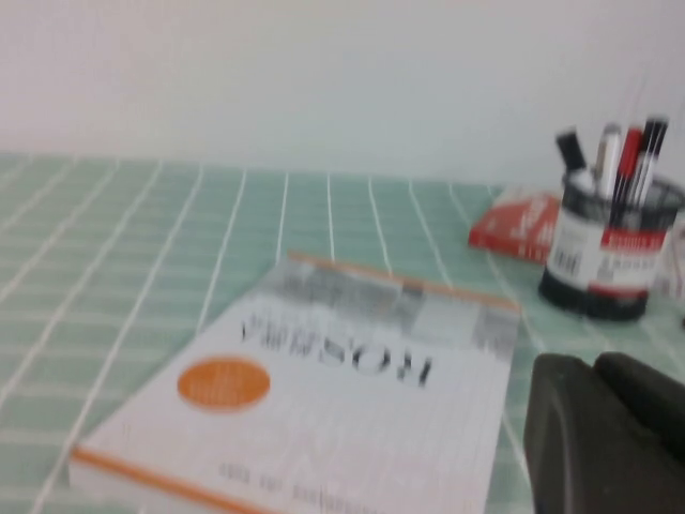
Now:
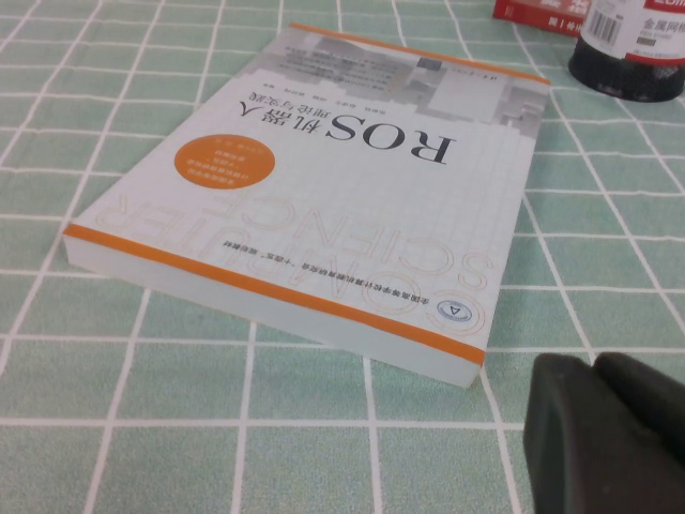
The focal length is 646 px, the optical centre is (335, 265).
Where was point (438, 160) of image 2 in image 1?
[421, 382]
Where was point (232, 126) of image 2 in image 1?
[232, 349]
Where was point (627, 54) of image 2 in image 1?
[589, 284]
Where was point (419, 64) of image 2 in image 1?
[402, 291]
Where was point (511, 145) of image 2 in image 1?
[488, 367]
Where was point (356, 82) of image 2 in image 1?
[346, 307]
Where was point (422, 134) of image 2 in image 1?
[406, 357]
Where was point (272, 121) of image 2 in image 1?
[269, 344]
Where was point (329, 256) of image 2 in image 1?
[320, 480]
